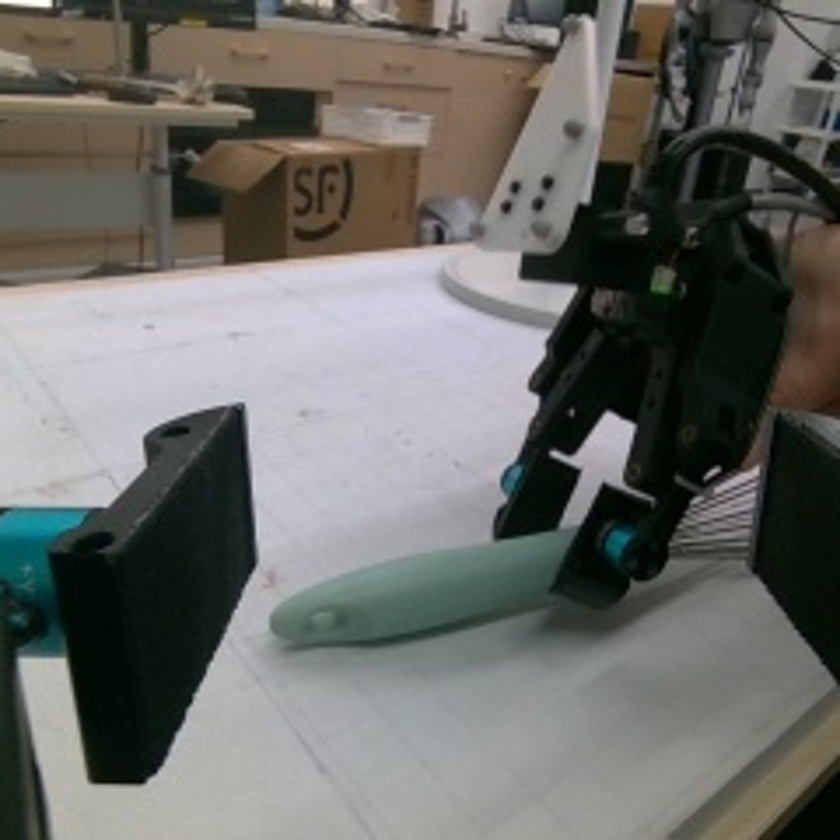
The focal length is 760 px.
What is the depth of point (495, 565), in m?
0.26
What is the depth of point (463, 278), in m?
0.61
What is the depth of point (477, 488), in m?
0.35
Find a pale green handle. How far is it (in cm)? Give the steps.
Position in the image: (418, 593)
Edge pixels: (417, 558), (431, 627)
Size in the image = √((431 − 417)² + (627 − 558)²) = 70 px
Physical size ≈ 2.3 cm
Depth = focal length × physical size / size in the image = 760 × 2.3 / 70 = 25.0 cm
